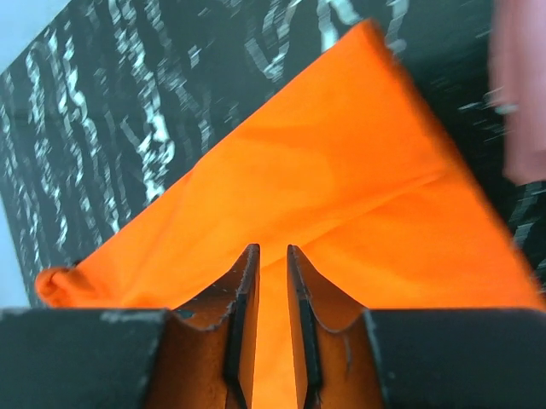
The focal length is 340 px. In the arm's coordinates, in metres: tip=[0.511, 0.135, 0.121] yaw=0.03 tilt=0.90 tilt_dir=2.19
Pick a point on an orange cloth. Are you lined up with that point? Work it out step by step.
Orange cloth: at (344, 169)
Where the gripper would land if it went straight down: (357, 216)
Error right in the picture ≈ -0.010 m
Error up in the picture ≈ 0.032 m
Picture right, in the arm's axes = (cos(yaw), sin(yaw)) = (cos(0.03), sin(0.03)) = (1.000, 0.030)
Picture up, in the arm's axes = (-sin(yaw), cos(yaw)) = (-0.030, 1.000)
Move = error right · picture right + error up · picture up = -0.010 · (1.000, 0.030) + 0.032 · (-0.030, 1.000) = (-0.011, 0.032) m
Goal = tip + move = (0.511, 0.135) + (-0.011, 0.032) = (0.500, 0.167) m
Distance to move = √((-0.011)² + 0.032²) = 0.034 m
Lined up (within 0.02 m)? 0.034 ≥ 0.02, so no
